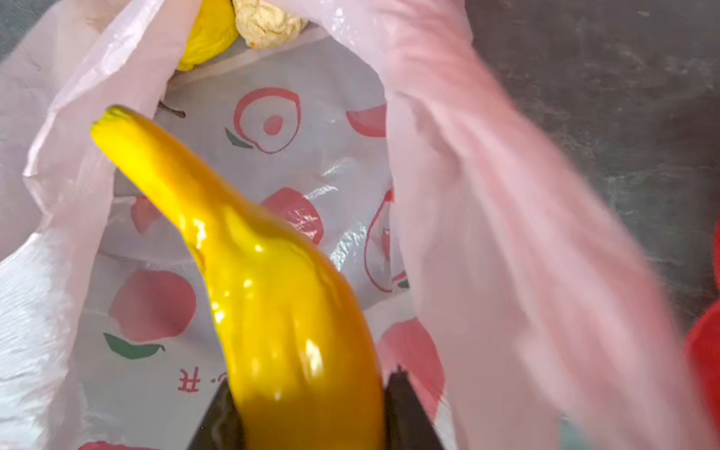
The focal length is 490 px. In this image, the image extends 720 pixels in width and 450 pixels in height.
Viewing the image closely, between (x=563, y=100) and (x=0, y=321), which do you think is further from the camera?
(x=563, y=100)

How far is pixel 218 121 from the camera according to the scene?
0.345 metres

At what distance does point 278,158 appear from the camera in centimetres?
33.9

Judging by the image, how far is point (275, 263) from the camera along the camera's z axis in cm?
8.8

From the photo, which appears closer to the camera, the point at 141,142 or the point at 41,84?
the point at 141,142

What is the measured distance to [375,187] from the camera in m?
0.331

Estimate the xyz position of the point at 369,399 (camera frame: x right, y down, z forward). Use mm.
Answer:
(1, 25, 86)

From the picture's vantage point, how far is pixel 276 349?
3.38 inches

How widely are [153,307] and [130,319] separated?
17mm

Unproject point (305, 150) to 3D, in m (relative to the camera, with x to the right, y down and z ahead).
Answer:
(-0.039, -0.050, 0.338)

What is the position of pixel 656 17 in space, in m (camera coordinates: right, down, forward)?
(0.187, -0.126, 0.321)

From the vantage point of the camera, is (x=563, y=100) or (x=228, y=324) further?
(x=563, y=100)

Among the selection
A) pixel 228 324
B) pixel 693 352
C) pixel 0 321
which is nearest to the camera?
pixel 228 324

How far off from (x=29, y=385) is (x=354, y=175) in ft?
0.707

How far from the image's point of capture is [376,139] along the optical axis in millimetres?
332

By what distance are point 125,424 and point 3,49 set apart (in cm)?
29.9

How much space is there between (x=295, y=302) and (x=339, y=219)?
247mm

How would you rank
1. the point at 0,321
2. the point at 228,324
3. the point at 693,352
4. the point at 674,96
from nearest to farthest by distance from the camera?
the point at 228,324 < the point at 0,321 < the point at 693,352 < the point at 674,96

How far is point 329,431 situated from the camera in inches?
3.25

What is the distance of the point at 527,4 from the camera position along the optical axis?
1.080 feet

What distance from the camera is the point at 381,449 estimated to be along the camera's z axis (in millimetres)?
85

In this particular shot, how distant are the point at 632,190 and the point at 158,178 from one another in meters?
0.302

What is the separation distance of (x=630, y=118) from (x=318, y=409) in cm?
30.5
